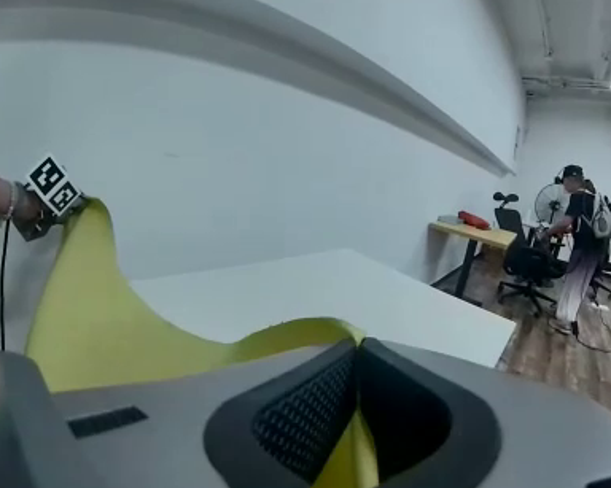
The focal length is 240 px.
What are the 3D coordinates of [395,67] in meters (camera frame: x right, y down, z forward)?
(0.344, -0.750, 0.806)

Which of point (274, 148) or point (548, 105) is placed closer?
point (274, 148)

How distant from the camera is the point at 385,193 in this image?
4.156 ft

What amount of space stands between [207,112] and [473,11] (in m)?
2.040

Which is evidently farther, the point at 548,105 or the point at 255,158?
the point at 548,105

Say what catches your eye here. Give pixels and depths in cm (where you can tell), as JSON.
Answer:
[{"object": "person", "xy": [576, 221], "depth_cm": 115.3}, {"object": "tablecloth", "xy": [342, 476]}]

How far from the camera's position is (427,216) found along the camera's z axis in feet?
5.418

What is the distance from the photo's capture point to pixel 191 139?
667mm

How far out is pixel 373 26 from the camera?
67.7cm

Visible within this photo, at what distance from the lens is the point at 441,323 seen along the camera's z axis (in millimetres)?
451

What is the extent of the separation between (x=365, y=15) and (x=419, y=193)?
1.148 metres

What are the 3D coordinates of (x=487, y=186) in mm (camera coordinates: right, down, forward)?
(2354, -738, 2486)

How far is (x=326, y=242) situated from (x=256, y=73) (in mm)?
746

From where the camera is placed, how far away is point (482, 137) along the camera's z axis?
161.0 centimetres

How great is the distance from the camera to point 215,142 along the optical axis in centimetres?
70.9

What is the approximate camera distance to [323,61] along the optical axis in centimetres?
79.4

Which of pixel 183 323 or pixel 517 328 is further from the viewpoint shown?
pixel 517 328

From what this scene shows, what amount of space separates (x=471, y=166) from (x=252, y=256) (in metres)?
2.304
